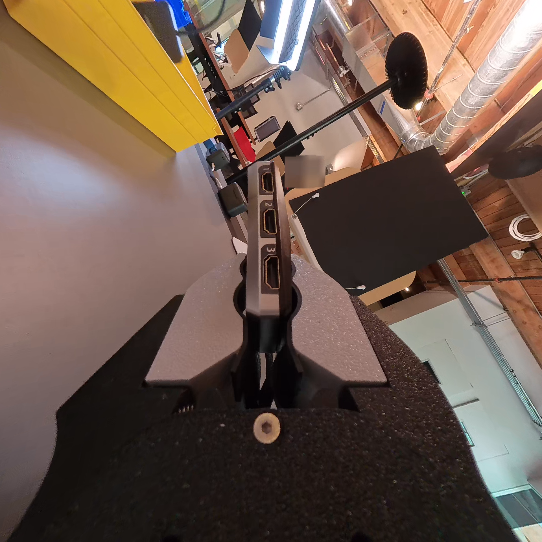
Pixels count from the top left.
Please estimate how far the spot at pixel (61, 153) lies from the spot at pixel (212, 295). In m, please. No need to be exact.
0.2 m or so.

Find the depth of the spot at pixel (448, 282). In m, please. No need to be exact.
4.8 m, roughly.

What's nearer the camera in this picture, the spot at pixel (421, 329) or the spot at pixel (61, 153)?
The spot at pixel (61, 153) is nearer the lens.

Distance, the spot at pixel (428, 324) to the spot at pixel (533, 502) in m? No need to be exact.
roughly 2.9 m

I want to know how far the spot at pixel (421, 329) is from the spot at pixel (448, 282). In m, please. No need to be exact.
My estimate is 1.4 m.

